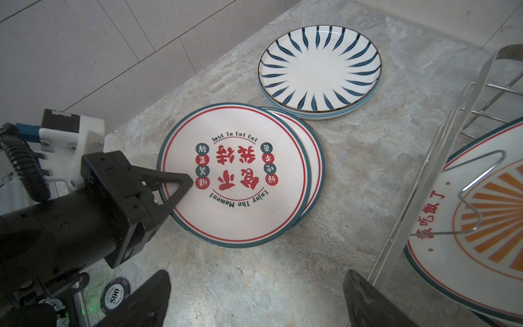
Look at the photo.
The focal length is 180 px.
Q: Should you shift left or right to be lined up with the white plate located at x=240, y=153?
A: Easy: left.
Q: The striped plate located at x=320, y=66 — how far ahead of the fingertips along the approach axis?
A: That'd be 0.316 meters.
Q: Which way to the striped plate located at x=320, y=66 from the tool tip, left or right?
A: From what I can see, right.
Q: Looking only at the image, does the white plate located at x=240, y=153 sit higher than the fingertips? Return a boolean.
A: True.
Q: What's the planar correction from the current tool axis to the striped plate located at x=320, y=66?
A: It's 0.128 meters right and 0.104 meters up in the gripper's frame.
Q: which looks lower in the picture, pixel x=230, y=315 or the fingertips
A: Pixel x=230, y=315 is lower in the picture.
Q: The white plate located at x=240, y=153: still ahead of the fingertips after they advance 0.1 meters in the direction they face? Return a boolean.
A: True
